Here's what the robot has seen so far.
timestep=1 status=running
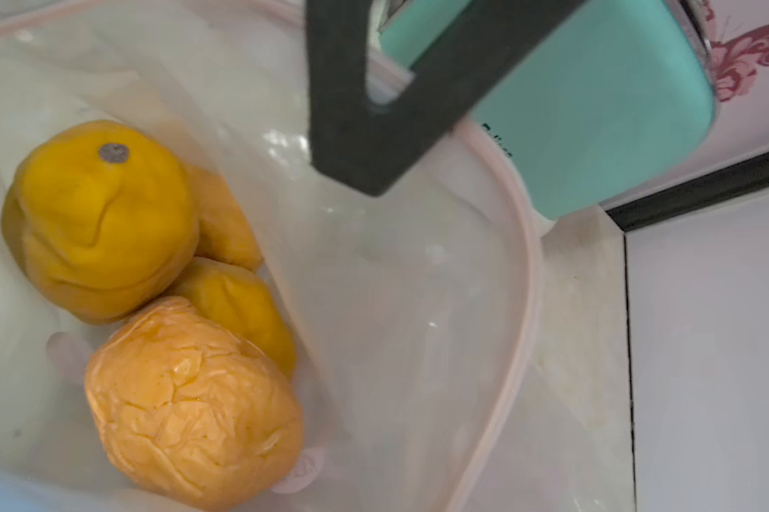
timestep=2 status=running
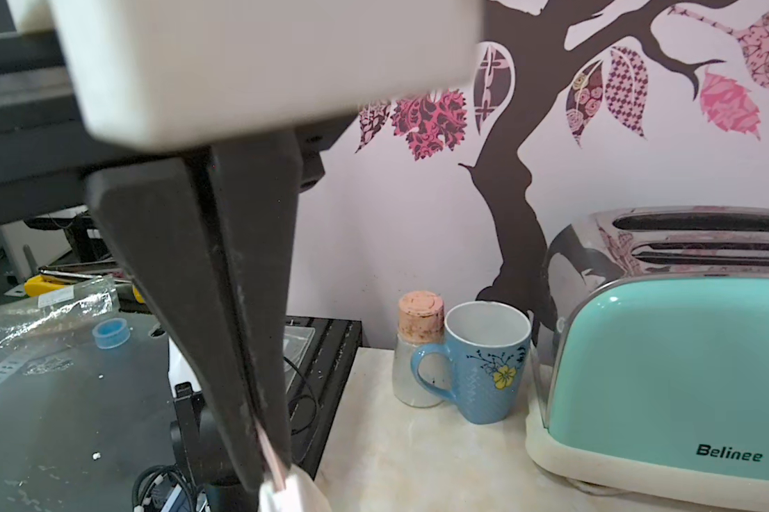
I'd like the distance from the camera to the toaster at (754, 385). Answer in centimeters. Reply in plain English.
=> It's 34.2 cm away.
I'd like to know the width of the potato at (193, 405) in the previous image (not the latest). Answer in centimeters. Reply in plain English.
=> Around 7.8 cm across.
